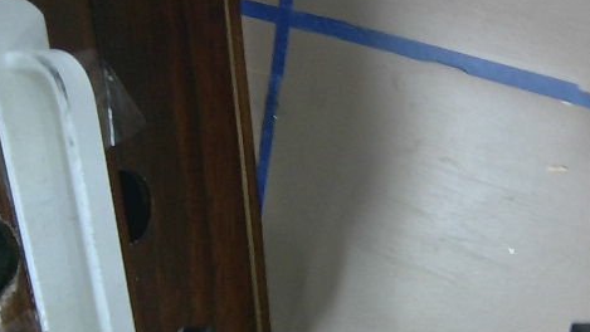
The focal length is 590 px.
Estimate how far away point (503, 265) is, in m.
0.34
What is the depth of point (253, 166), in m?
0.39
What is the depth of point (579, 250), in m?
0.32
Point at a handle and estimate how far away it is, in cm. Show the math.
Position in the image: (42, 94)
Opposite edges: (16, 217), (111, 197)
Apparent span = √((111 - 16)² + (217 - 197)²) = 97 px
Actual span ≈ 4.0 cm
Depth = focal length · actual span / apparent span = 590 · 4.0 / 97 = 24.3 cm
